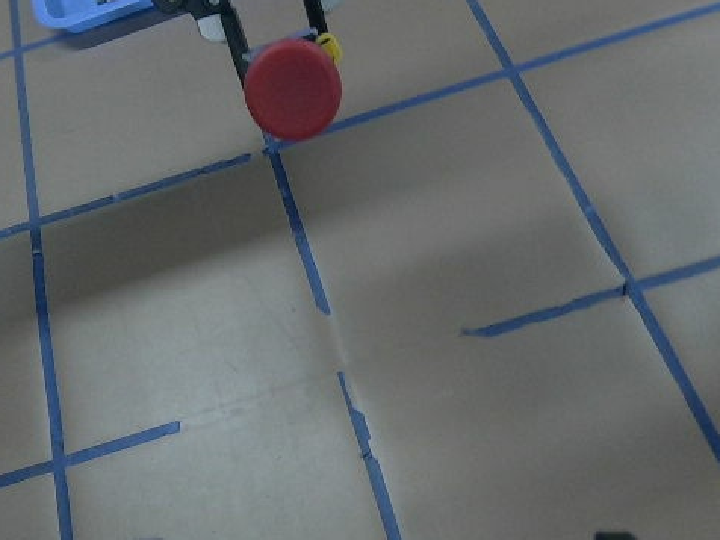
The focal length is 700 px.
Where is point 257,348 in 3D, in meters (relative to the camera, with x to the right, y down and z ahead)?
(-0.083, 0.064, 0.568)

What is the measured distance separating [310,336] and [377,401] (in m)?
0.08

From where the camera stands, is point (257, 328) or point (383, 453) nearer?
point (383, 453)

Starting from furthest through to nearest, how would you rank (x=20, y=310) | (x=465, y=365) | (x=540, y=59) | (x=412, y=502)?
(x=540, y=59) > (x=20, y=310) > (x=465, y=365) > (x=412, y=502)

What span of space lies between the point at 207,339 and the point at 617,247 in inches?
13.73

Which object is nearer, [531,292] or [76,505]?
[76,505]

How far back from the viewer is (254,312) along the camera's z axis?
23.03 inches

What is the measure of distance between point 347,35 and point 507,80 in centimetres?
17.3

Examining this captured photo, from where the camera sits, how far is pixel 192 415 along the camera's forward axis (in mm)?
542

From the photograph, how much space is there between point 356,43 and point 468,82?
0.13 meters

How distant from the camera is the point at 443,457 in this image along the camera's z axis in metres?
0.52

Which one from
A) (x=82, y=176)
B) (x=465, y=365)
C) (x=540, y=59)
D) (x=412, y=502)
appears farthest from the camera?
(x=540, y=59)

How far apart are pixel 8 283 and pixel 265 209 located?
0.24m

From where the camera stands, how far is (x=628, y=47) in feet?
2.32

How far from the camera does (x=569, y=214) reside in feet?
2.03

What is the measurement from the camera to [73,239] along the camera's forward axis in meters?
0.63

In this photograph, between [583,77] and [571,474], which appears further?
[583,77]

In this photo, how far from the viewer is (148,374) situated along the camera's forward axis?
0.56 meters

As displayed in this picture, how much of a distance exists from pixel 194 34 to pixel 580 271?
0.47 meters

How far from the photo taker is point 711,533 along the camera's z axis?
48.6cm

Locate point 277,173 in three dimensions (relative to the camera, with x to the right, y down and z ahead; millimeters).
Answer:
(-77, -90, 657)

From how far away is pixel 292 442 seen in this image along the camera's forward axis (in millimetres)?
528

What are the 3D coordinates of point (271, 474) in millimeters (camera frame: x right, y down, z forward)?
(-66, 153, 517)
